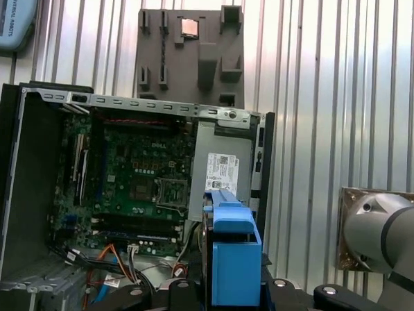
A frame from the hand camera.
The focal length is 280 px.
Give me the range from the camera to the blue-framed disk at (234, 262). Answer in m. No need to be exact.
Roughly 0.11 m.
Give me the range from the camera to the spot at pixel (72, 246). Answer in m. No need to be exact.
Roughly 0.49 m.
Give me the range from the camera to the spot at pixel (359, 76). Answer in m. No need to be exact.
Roughly 0.56 m.
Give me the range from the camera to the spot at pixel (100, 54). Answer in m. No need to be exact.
Roughly 0.54 m.
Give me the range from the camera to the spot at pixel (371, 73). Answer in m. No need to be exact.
Roughly 0.56 m.
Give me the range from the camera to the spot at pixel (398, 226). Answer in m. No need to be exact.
Roughly 0.42 m.
